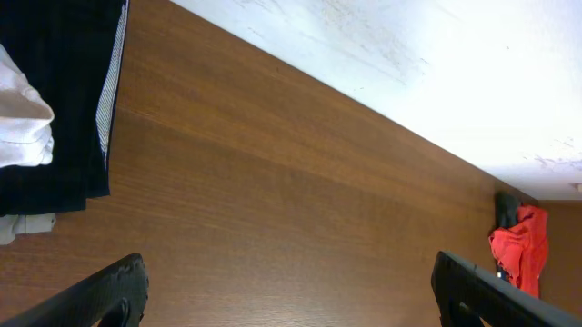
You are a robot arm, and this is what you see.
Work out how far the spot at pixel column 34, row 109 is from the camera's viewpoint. Approximately 20.6 cm.
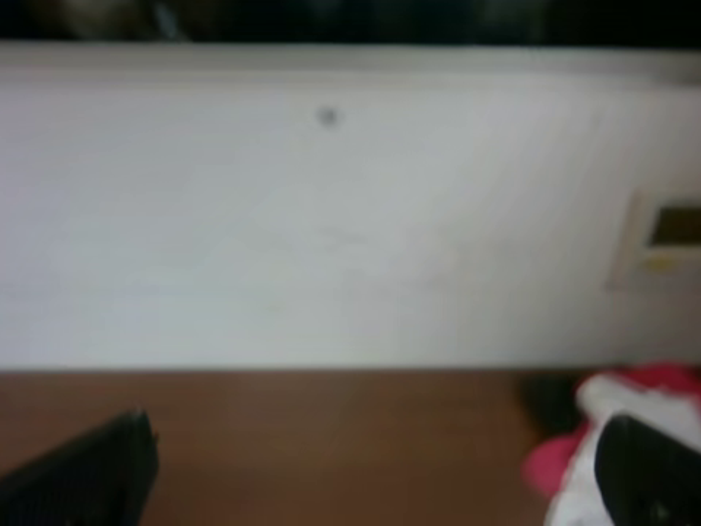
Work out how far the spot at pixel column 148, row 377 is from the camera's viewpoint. Approximately 65.9 cm.
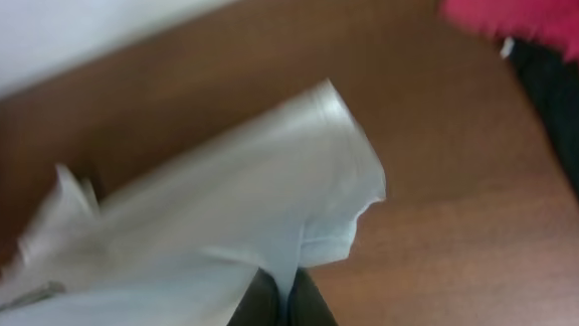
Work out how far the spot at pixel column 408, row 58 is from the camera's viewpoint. Approximately 44.7 cm.
